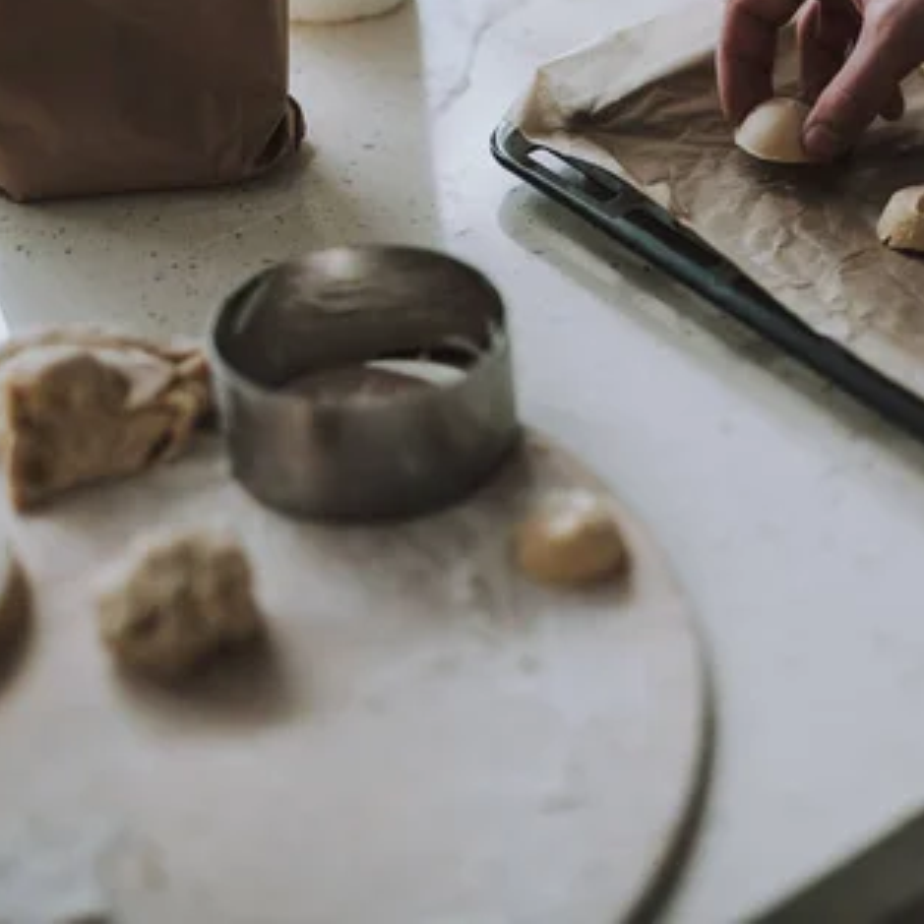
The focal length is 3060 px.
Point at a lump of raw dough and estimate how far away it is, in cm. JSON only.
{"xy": [87, 408], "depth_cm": 96.1}
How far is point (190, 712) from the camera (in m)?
0.90
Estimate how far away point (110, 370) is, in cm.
96.8
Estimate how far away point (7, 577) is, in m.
0.92
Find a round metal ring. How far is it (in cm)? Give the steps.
Pixel: (364, 382)
Opposite edges: (216, 385), (512, 379)
Apparent size = √((512 − 216)² + (385 − 379)²) = 296 px
Real size ≈ 9.4 cm
Distance from the camera = focal length × real size / apparent size = 3060 × 9.4 / 296 = 97.2 cm
